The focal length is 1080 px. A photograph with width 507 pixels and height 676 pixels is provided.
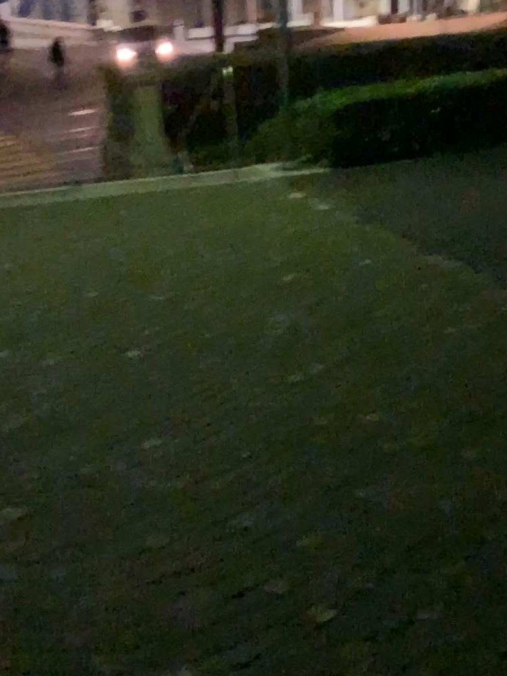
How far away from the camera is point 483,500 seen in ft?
12.3

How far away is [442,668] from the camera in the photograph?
9.34 feet

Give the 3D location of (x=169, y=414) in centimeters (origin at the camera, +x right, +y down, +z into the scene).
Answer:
(-37, 34, 475)

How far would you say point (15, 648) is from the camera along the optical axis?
3067 mm

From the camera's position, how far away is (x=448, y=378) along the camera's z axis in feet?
16.2

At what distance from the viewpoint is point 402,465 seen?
161 inches

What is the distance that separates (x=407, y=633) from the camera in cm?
303

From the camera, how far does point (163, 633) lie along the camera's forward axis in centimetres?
311

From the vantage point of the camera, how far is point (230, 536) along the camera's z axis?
12.0 feet

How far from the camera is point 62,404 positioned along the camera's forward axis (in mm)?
4937
